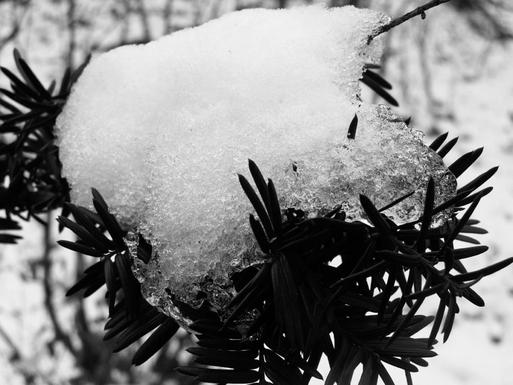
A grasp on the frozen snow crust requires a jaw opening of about 10.5 centimeters.
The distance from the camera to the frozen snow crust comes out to 22.6 centimeters.
